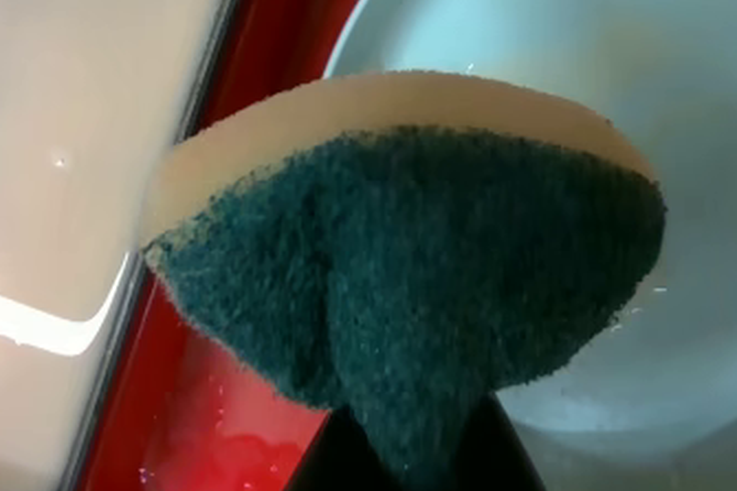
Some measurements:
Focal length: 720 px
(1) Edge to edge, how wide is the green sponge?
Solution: 1.5 inches
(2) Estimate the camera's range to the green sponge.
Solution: 3.0 inches
